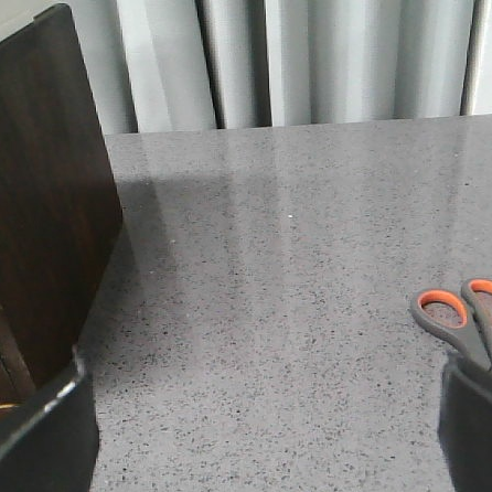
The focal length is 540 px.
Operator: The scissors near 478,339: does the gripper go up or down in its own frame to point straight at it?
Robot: It's down in the gripper's frame.
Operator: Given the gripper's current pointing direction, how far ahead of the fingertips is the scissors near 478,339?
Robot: That'd be 22.4cm.
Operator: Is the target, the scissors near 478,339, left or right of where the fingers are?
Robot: right
